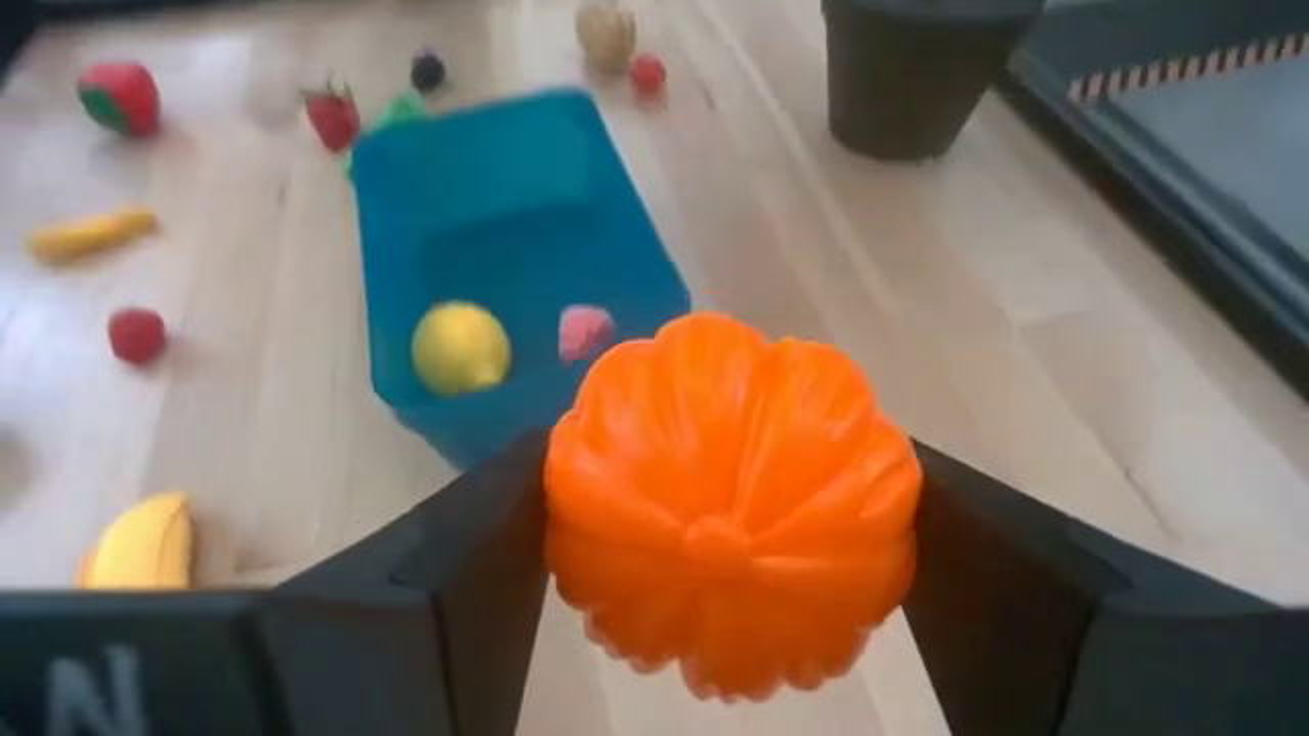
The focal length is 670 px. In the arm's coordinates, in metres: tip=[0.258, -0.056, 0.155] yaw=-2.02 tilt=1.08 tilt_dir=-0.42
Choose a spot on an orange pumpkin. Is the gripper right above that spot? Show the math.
Orange pumpkin: pixel (733, 473)
Where the gripper would land: (715, 480)
Error right in the picture ≈ 0.001 m
Error up in the picture ≈ -0.013 m
Picture right, in the arm's axes = (cos(yaw), sin(yaw)) = (cos(-2.02), sin(-2.02)) = (-0.434, -0.901)
Picture up, in the arm's axes = (-sin(yaw), cos(yaw)) = (0.901, -0.434)
Move = error right × picture right + error up × picture up = 0.001 × (-0.434, -0.901) + (-0.013) × (0.901, -0.434) = (-0.012, 0.005) m
Target = tip + move = (0.258, -0.056) + (-0.012, 0.005) = (0.246, -0.051) m
Length of the move = √((-0.012)² + 0.005²) = 0.013 m
Lined up (within 0.02 m)? 0.013 < 0.02, so yes
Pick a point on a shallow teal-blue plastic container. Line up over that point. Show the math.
Shallow teal-blue plastic container: pixel (506, 225)
Where the gripper would land: (715, 480)
Error right in the picture ≈ -0.105 m
Error up in the picture ≈ 0.265 m
Picture right, in the arm's axes = (cos(yaw), sin(yaw)) = (cos(-2.02), sin(-2.02)) = (-0.434, -0.901)
Picture up, in the arm's axes = (-sin(yaw), cos(yaw)) = (0.901, -0.434)
Move = error right × picture right + error up × picture up = -0.105 × (-0.434, -0.901) + 0.265 × (0.901, -0.434) = (0.284, -0.020) m
Target = tip + move = (0.258, -0.056) + (0.284, -0.020) = (0.542, -0.076) m
Length of the move = √(0.284² + (-0.020)²) = 0.285 m
Lined up to begin with (within 0.02 m)? 0.285 ≥ 0.02, so no
